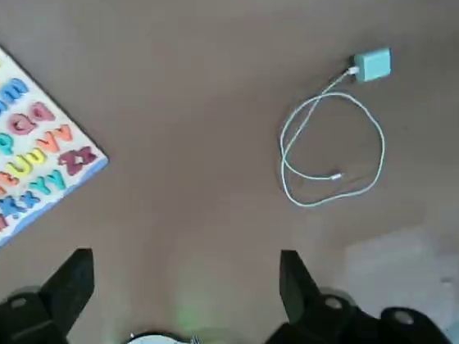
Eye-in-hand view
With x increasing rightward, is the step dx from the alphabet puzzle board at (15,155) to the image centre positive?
yes

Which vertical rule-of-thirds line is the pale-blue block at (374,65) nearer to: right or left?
right

